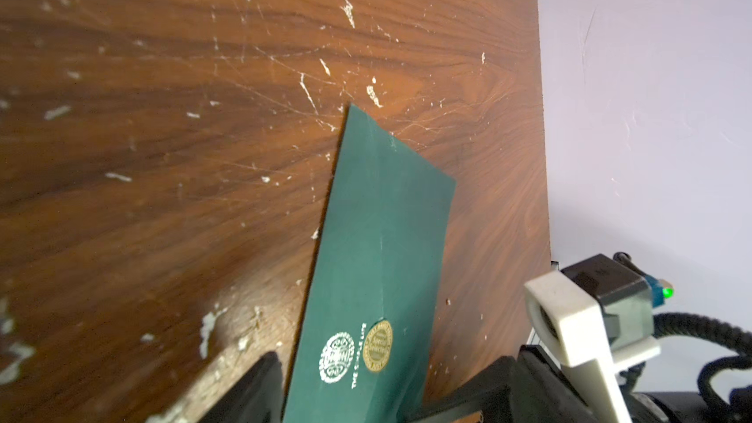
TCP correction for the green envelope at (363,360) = Left by 0.016 m; down by 0.052 m
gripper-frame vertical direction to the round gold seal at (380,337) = Down
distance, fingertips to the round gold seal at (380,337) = 0.070 m
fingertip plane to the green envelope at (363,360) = 0.036 m
